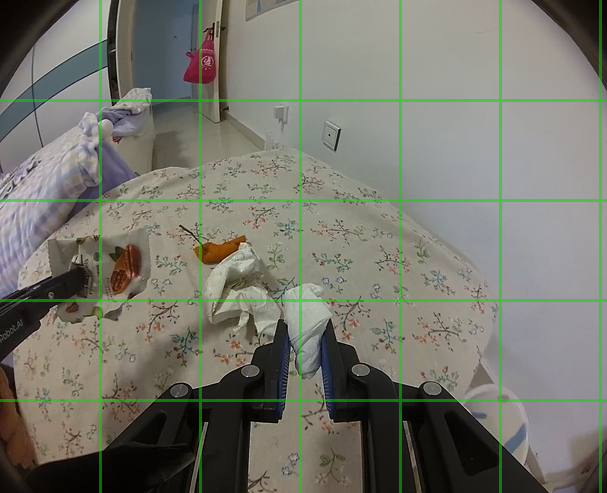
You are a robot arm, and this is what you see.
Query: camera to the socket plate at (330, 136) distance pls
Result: Around 71.0 cm
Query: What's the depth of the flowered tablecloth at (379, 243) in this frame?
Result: Around 33.0 cm
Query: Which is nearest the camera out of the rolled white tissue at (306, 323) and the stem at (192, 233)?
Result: The rolled white tissue
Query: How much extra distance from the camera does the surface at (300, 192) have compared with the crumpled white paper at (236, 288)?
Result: Around 16.7 cm
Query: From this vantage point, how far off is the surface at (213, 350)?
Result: Around 20.8 cm
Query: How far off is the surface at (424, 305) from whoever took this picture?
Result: Around 26.7 cm
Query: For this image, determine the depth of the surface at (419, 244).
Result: Around 32.5 cm
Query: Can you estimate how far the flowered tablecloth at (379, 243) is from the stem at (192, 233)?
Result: Around 27.3 cm
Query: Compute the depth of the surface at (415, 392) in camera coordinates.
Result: Around 6.7 cm
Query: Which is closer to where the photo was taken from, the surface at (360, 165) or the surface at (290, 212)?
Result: The surface at (290, 212)
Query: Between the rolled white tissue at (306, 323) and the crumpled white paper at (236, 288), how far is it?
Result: Around 13.4 cm
